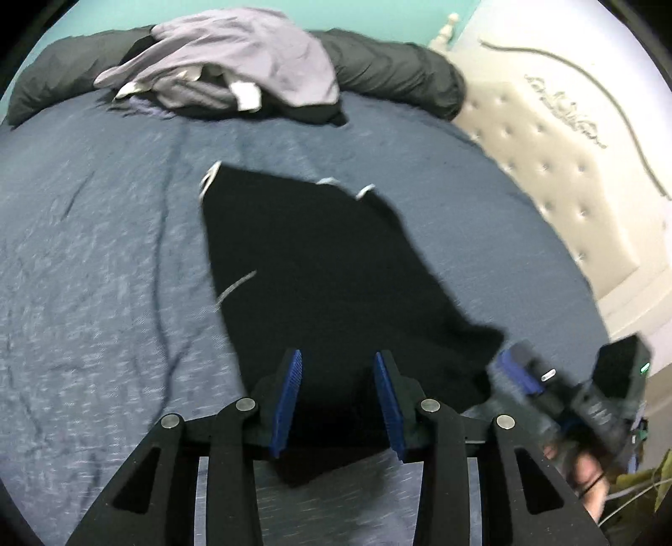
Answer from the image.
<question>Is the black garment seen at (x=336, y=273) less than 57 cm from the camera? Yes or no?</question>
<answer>Yes</answer>
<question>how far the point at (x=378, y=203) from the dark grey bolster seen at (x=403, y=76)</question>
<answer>About 78.4 cm, straight-line.</answer>
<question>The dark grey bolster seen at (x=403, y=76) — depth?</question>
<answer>Depth: 69.6 cm.</answer>
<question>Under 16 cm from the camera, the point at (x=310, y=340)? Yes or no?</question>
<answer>No</answer>
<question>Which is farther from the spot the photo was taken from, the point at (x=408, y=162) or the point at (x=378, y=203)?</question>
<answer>The point at (x=408, y=162) is more distant.</answer>
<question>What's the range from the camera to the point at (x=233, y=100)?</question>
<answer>Around 37.5 cm.</answer>
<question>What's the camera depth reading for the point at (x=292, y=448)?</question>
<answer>It's roughly 16.9 cm from the lens.</answer>
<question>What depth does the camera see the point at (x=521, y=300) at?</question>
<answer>Maybe 38.0 cm.</answer>
